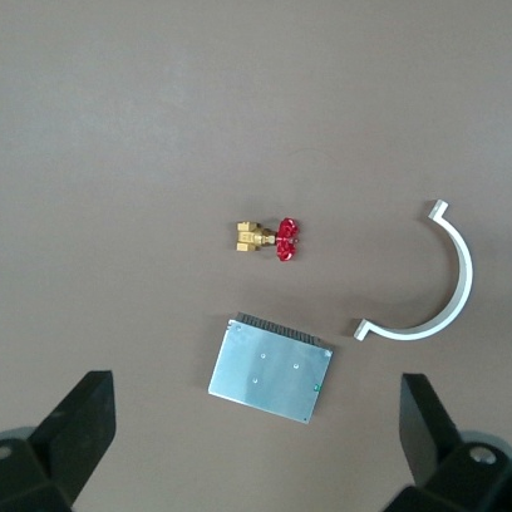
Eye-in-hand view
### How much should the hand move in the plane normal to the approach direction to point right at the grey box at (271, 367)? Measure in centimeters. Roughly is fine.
1 cm left, 16 cm down

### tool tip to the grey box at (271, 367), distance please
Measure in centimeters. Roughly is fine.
About 44 cm

